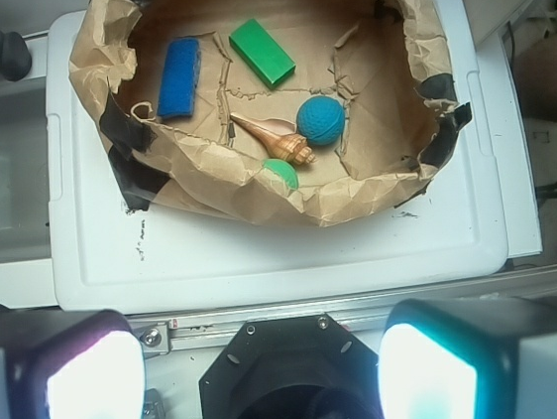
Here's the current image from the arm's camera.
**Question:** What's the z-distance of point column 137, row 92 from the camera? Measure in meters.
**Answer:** 0.30 meters.

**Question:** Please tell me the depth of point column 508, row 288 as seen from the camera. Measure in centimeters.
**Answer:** 32 centimeters.

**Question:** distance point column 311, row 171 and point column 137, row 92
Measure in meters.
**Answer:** 0.18 meters.

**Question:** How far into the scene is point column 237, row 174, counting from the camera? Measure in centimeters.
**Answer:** 19 centimeters.

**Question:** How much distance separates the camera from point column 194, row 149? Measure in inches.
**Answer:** 8 inches.

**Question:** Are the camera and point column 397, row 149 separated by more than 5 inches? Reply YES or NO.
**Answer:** YES.

